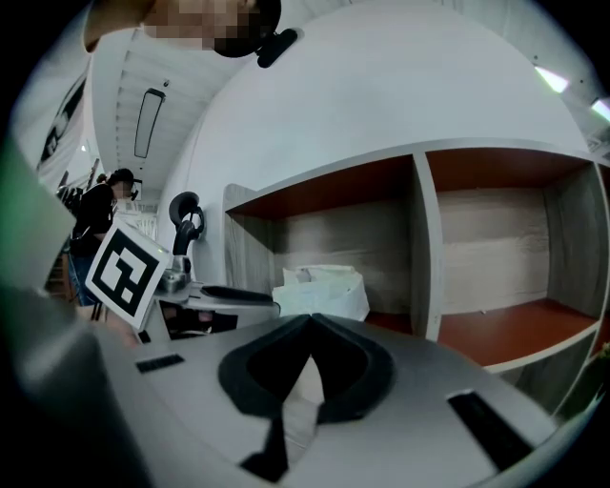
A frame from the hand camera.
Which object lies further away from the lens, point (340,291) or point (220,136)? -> point (220,136)
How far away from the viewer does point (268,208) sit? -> 0.255 m
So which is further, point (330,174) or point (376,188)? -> point (376,188)
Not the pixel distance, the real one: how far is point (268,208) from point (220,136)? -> 0.744 m
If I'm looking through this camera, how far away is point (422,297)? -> 0.118 m
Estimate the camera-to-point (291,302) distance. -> 0.180 m
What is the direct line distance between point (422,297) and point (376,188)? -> 0.146 m
